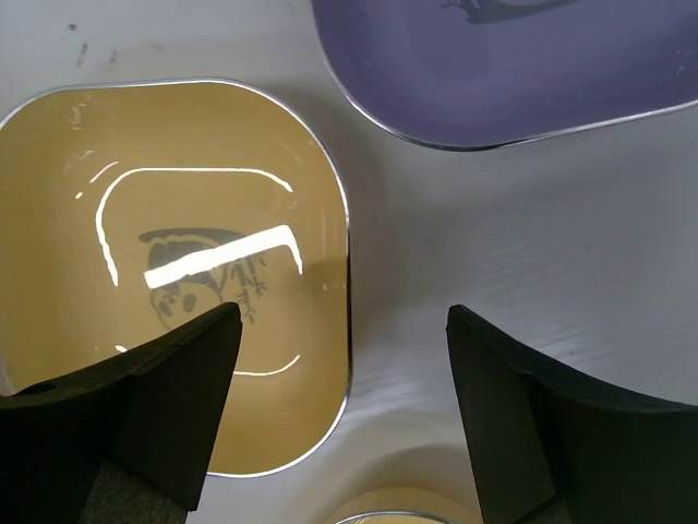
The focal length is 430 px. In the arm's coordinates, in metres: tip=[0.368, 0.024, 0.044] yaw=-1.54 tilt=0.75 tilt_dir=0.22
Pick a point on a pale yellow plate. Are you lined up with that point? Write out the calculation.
Pale yellow plate: pixel (160, 201)
Spot straight below the gripper: (358, 295)
Gap right in the image ≈ -0.087 m
Gap up in the image ≈ 0.039 m
Image right, in the arm's axes = (cos(yaw), sin(yaw)) = (cos(-1.54), sin(-1.54)) = (0.031, -1.000)
Image up, in the arm's axes = (-sin(yaw), cos(yaw)) = (1.000, 0.031)
Move = gap right × image right + gap up × image up = -0.087 × (0.031, -1.000) + 0.039 × (1.000, 0.031) = (0.036, 0.088) m
Goal = tip + move = (0.368, 0.024) + (0.036, 0.088) = (0.404, 0.112) m
Distance to move = √(0.036² + 0.088²) = 0.095 m
Lined up (within 0.02 m)? 0.095 ≥ 0.02, so no
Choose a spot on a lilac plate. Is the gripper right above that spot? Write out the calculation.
Lilac plate: pixel (447, 73)
Spot straight below the gripper: (358, 295)
Gap right in the image ≈ 0.035 m
Gap up in the image ≈ 0.086 m
Image right, in the arm's axes = (cos(yaw), sin(yaw)) = (cos(-1.54), sin(-1.54)) = (0.031, -1.000)
Image up, in the arm's axes = (-sin(yaw), cos(yaw)) = (1.000, 0.031)
Move = gap right × image right + gap up × image up = 0.035 × (0.031, -1.000) + 0.086 × (1.000, 0.031) = (0.087, -0.032) m
Goal = tip + move = (0.368, 0.024) + (0.087, -0.032) = (0.455, -0.008) m
Distance to move = √(0.087² + (-0.032)²) = 0.093 m
Lined up (within 0.02 m)? 0.093 ≥ 0.02, so no
